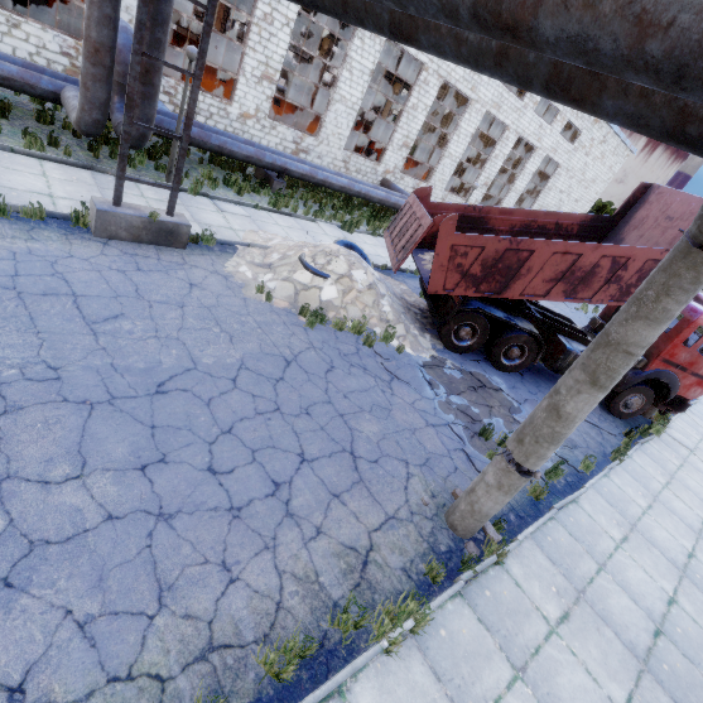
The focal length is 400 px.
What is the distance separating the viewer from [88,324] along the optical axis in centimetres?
605

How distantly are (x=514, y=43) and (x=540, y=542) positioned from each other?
21.9 feet

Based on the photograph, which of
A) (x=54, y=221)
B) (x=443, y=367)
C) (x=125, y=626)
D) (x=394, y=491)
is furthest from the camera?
(x=443, y=367)

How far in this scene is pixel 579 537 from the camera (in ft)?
22.6

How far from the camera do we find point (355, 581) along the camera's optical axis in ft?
15.0

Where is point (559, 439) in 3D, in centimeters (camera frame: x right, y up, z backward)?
(242, -103, -461)

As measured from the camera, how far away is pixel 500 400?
32.2 ft

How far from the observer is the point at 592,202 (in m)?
40.0

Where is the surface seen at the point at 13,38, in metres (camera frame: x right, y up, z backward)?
(-10.37, 9.60, -12.78)

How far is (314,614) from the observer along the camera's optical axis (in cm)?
411

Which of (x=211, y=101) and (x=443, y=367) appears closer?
(x=443, y=367)

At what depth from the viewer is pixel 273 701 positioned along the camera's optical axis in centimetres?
341

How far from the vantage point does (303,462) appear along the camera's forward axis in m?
5.65

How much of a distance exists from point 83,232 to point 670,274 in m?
9.29

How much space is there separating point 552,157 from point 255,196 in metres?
27.4

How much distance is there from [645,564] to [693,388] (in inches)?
274

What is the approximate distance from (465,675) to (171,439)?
168 inches

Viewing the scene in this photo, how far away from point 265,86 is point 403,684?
20.3 metres

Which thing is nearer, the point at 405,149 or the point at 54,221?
the point at 54,221

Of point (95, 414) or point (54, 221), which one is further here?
point (54, 221)

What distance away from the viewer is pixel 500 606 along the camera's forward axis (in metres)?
5.10

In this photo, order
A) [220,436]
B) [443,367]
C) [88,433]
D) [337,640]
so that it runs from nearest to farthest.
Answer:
[337,640]
[88,433]
[220,436]
[443,367]

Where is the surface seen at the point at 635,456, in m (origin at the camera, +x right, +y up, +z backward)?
(7.59, -2.80, -10.57)
